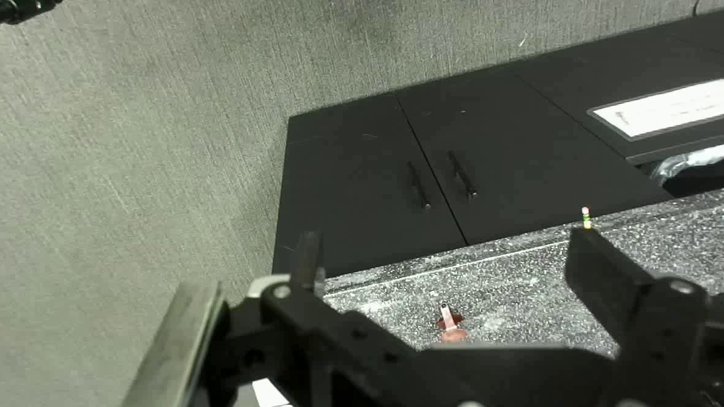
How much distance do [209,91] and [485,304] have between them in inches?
37.80

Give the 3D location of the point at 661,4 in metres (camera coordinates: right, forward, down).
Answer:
(0.816, 1.206, -0.542)

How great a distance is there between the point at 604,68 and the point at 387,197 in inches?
26.39

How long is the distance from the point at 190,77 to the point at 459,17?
74.4cm

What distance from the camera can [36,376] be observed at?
1.808 m

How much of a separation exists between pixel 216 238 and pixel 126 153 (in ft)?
1.245

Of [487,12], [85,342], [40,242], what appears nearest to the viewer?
[487,12]

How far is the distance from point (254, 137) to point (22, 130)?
25.23 inches

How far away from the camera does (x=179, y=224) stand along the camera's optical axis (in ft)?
4.856

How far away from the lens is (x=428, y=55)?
1.232 metres

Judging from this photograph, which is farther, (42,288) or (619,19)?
(42,288)

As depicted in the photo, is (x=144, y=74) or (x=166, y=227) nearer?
(x=144, y=74)

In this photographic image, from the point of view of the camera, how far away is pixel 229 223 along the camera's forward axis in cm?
149.0

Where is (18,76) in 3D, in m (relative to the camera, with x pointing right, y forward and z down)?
(-0.911, 1.202, -0.339)

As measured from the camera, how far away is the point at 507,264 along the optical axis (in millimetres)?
641

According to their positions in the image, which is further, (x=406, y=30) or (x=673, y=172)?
(x=406, y=30)

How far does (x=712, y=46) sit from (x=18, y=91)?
69.24 inches

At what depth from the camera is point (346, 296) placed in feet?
2.073

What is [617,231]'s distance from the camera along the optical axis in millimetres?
619

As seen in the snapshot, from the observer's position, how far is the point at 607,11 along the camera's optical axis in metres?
1.205

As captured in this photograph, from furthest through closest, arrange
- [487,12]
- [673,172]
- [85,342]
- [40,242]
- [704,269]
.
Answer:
[85,342] → [40,242] → [487,12] → [673,172] → [704,269]

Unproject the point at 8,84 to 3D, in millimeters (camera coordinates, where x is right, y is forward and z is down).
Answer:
(-944, 1212, -319)

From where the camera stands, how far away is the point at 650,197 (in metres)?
0.660
